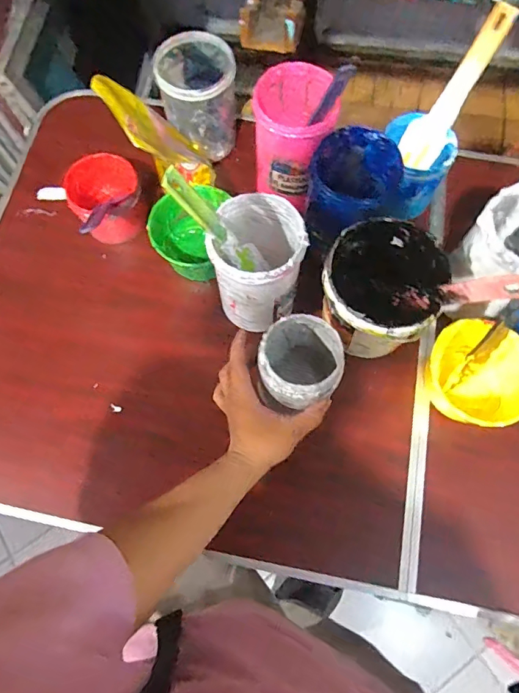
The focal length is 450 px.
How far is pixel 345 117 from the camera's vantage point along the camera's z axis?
148.0cm

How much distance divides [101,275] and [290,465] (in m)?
0.344

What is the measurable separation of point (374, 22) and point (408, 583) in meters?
1.435

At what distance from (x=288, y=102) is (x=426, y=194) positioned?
202 mm

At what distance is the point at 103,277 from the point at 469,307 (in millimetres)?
461

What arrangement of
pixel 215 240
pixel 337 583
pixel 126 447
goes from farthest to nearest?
pixel 126 447 → pixel 337 583 → pixel 215 240

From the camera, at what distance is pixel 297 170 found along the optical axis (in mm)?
536

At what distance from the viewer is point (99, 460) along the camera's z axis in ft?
1.735

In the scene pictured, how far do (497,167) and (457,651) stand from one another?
1.027 metres

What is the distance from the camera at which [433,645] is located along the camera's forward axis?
41.23 inches

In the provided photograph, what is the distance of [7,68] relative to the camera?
0.867 m

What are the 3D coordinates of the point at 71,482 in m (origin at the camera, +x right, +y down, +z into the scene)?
(-0.213, 0.153, 0.511)

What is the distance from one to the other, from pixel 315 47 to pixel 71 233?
111.7 centimetres

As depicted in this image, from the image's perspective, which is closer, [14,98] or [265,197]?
[265,197]

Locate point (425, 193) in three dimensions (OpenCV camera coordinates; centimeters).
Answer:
(20.5, -18.9, 55.9)

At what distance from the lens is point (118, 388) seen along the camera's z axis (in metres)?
0.546

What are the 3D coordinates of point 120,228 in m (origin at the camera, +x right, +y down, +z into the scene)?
(-0.187, -0.159, 0.609)

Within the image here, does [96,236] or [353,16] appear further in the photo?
[353,16]

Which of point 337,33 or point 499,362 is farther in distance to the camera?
point 337,33

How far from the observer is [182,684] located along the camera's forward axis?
0.324 m

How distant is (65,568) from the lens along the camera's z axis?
280 millimetres

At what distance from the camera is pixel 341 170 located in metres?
0.527

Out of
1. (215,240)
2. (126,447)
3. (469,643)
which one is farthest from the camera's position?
(469,643)
